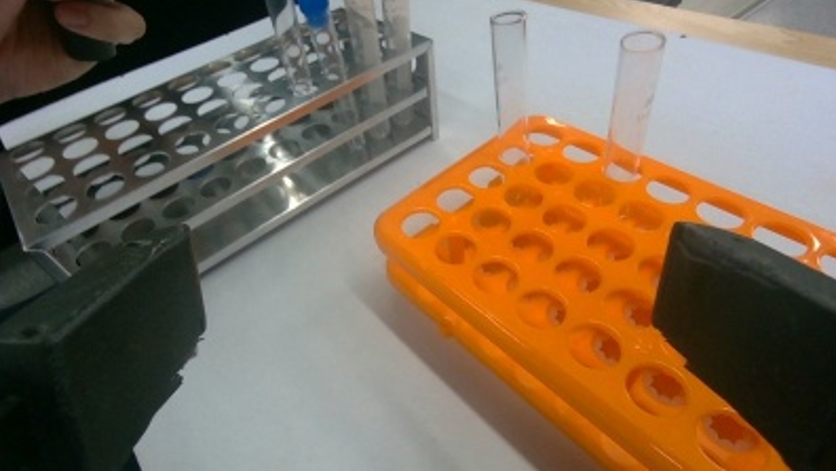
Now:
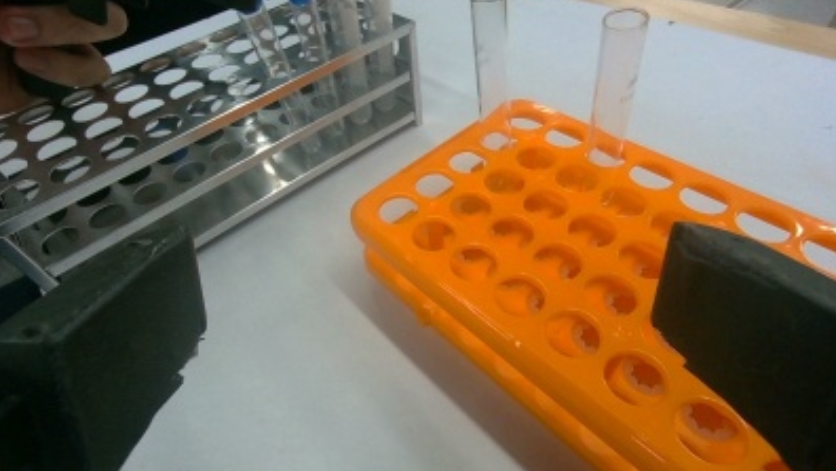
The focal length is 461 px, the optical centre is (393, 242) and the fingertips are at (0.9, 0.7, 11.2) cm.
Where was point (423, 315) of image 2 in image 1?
[445, 327]
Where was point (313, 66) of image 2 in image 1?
[335, 84]
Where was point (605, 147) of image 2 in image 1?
[622, 162]
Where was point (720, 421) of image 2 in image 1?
[741, 432]
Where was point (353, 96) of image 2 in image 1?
[373, 111]
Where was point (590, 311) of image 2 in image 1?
[610, 323]
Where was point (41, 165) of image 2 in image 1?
[77, 181]
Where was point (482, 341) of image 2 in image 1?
[503, 351]
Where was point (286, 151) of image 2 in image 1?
[307, 165]
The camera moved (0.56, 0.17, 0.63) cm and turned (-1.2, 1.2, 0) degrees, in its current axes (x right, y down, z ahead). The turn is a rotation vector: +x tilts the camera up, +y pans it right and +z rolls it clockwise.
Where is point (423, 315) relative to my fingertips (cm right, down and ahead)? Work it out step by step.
In image 1: (445, 327)
Lens distortion: small
Without the rotation = (445, 327) rotated by (1.2, -1.2, 0) degrees = (435, 317)
Disparity in x = 435 - 423 = 12 px
Pixels from centre = 435 - 393 = 42 px
Depth = (focal length * move right - pixels from centre * move ahead) / disparity = (461 * 0.56 - 42 * 0.63) / 12 = (258.16 - 26.46) / 12 = 231.7 / 12 = 19.3 cm
Right of the camera = (x - centre x) * depth / focal length = (423 - 393) * 19.3 / 461 = 1.3 cm
Down from the camera = (y - centre y) * depth / focal length = (315 - 242) * 19.3 / 461 = 3.1 cm
Offset = (right, down, depth) - fingertips = (1.3, 3.1, 19.3) - (0.9, 0.7, 11.2) = (0.4, 2.4, 8.1) cm
Would closing now pinch that exact spot? no
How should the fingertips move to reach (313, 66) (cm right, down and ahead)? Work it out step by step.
In image 1: (335, 84)
Lens distortion: small
Without the rotation = (335, 84) rotated by (1.2, -1.2, 0) degrees = (325, 73)
Disparity in x = 325 - 313 = 12 px
Pixels from centre = 325 - 393 = -68 px
Depth = (focal length * move right - pixels from centre * move ahead) / disparity = (461 * 0.56 - (-68) * 0.63) / 12 = (258.16 - (-42.84)) / 12 = 301 / 12 = 25.1 cm
Right of the camera = (x - centre x) * depth / focal length = (313 - 393) * 25.1 / 461 = -4.4 cm
Down from the camera = (y - centre y) * depth / focal length = (66 - 242) * 25.1 / 461 = -9.6 cm
Offset = (right, down, depth) - fingertips = (-4.4, -9.6, 25.1) - (0.9, 0.7, 11.2) = (-5.3, -10.3, 13.9) cm
Would closing now pinch that exact spot? no
